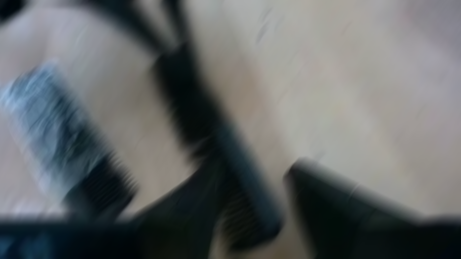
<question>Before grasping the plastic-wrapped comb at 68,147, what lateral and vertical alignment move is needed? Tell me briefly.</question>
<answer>Needs 88 millimetres left and 9 millimetres up to point at the plastic-wrapped comb at 68,147.</answer>
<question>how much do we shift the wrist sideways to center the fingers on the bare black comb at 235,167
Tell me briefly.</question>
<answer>Looks like 8 millimetres left.</answer>
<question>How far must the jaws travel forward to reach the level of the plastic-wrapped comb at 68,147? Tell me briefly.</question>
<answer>About 7 millimetres.</answer>
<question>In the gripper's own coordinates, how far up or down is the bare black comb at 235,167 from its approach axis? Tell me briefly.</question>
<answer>Go 5 millimetres up.</answer>
